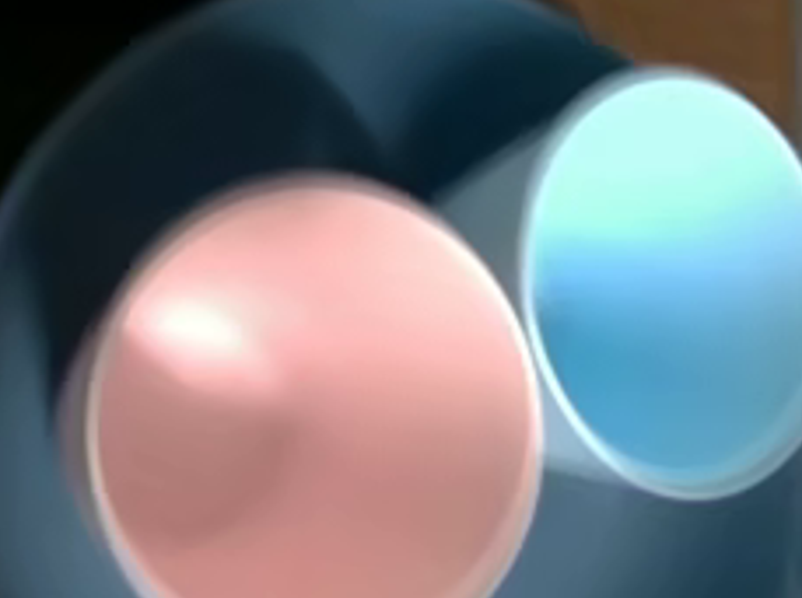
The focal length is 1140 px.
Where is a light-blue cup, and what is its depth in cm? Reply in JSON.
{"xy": [646, 218], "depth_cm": 24.5}
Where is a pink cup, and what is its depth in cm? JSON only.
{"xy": [302, 393], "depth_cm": 24.9}
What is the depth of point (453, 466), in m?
0.20
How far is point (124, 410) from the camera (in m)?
0.24
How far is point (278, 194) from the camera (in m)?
0.17
